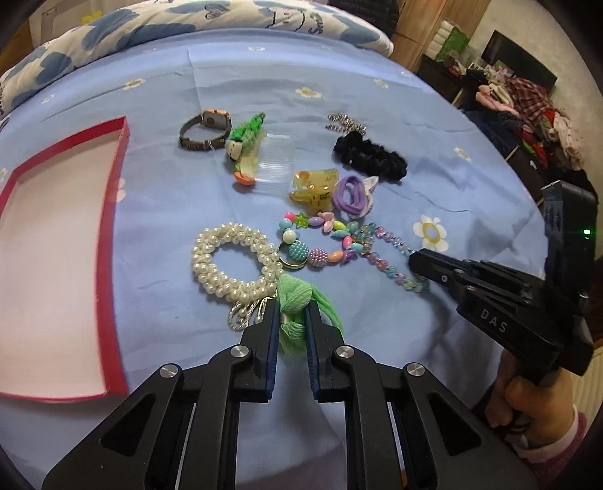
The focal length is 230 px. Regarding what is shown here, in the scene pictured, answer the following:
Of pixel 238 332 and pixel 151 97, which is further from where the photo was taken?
pixel 151 97

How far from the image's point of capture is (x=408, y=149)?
0.293 meters

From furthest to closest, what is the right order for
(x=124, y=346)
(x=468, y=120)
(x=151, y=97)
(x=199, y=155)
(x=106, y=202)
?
(x=468, y=120), (x=151, y=97), (x=199, y=155), (x=106, y=202), (x=124, y=346)

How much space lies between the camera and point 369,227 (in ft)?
0.641

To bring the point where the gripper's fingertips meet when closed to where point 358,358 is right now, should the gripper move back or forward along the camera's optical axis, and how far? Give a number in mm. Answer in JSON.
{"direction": "back", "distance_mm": 57}

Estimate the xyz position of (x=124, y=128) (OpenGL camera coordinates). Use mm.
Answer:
(-180, 129, -178)

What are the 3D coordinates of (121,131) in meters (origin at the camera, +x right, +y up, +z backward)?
(-0.178, 0.123, -0.174)

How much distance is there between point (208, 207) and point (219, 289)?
74 mm

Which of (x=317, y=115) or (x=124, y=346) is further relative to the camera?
(x=317, y=115)

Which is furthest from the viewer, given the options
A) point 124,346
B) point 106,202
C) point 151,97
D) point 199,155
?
point 151,97

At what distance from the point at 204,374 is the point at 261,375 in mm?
19

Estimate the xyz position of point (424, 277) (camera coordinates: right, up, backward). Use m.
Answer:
(0.115, -0.026, -0.176)

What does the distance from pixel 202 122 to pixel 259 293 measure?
22.0 cm

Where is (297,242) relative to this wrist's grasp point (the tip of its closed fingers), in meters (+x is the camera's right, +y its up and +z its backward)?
(0.005, 0.038, -0.034)

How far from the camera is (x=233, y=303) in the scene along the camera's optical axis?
13.9 centimetres

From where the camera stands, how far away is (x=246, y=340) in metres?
0.088

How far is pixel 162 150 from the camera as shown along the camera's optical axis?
0.669 ft

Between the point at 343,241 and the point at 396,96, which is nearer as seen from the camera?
the point at 343,241

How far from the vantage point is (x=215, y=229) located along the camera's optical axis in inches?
6.21

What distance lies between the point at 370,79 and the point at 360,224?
1.722 feet

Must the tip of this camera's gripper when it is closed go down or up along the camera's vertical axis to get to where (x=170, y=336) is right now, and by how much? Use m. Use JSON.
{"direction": "down", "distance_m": 0.019}

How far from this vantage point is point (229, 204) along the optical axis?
18.2cm

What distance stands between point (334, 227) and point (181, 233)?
12.1 centimetres

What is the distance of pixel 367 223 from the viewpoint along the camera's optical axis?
198mm

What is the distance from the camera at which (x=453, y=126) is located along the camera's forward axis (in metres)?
0.444

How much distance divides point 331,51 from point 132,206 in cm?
80.0

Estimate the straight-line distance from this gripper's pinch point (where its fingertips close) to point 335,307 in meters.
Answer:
0.038
